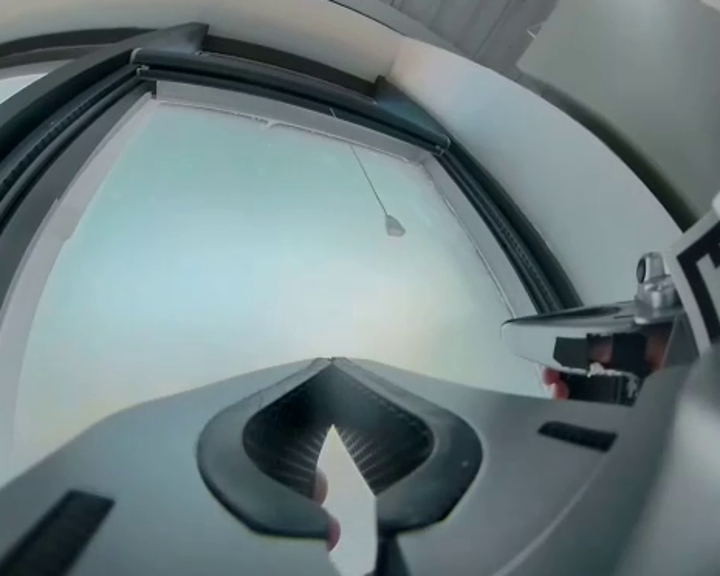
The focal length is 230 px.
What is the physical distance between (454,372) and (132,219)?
455 mm

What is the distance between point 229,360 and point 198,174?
0.28 m

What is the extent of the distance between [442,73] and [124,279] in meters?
1.08

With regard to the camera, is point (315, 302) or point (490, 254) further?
point (490, 254)

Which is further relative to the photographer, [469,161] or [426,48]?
[426,48]

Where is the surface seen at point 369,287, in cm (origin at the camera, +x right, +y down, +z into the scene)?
(1.3, -0.1, 31.7)

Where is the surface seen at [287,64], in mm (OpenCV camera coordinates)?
(-311, -1029, 749)

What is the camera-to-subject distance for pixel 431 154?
0.63 m

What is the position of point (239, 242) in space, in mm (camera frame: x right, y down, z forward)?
(-146, -53, 255)

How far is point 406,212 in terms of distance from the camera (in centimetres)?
46.9

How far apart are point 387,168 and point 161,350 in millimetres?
595

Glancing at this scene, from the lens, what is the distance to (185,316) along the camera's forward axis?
0.618 feet

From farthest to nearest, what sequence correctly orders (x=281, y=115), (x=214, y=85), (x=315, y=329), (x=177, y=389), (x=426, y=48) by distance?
(x=426, y=48), (x=281, y=115), (x=214, y=85), (x=315, y=329), (x=177, y=389)

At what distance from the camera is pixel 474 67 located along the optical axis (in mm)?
527

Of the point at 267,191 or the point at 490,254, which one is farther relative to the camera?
the point at 490,254

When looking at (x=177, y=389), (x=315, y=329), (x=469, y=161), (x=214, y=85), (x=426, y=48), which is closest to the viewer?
(x=177, y=389)

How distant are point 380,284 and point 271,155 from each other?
309mm

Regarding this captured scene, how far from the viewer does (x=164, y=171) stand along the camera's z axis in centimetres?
24.3

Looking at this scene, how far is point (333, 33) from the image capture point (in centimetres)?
69.4

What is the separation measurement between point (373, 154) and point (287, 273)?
18.69 inches

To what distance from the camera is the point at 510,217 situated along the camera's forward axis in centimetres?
48.9

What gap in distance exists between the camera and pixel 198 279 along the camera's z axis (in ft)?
0.69

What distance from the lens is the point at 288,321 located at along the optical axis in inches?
9.46
